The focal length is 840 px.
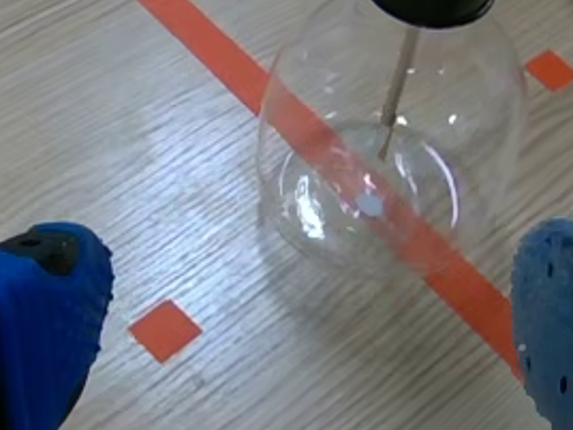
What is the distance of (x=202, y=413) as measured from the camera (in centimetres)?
29.6

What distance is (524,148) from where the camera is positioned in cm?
37.0

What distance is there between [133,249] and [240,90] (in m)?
0.09

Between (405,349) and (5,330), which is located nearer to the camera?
(5,330)

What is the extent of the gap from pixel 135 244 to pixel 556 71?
8.28 inches

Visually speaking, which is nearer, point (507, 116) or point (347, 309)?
point (507, 116)

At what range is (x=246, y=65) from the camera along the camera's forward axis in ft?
1.27

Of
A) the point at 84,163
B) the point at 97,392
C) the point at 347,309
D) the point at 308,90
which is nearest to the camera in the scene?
the point at 308,90

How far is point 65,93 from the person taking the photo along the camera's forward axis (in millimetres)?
373

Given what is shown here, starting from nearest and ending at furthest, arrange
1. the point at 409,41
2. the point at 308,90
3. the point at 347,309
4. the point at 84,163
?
the point at 409,41 < the point at 308,90 < the point at 347,309 < the point at 84,163

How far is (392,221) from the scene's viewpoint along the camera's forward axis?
33.9 centimetres

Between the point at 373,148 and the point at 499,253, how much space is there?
92 millimetres

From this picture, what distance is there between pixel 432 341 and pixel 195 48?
0.575 ft

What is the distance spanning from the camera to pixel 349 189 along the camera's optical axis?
11.41 inches

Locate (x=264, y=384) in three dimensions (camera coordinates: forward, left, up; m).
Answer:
(0.303, 0.008, -0.061)

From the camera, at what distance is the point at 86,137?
14.17 inches

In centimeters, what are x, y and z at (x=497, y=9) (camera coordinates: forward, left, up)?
(41.6, -10.2, 10.0)

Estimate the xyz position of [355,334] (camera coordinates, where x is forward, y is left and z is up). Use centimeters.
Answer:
(31.6, -2.6, -4.5)

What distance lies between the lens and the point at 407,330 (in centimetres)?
31.8

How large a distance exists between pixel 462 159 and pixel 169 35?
0.571 ft

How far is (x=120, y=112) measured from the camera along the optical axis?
369 millimetres

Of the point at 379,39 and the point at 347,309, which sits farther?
the point at 347,309

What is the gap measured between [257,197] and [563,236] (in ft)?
0.76
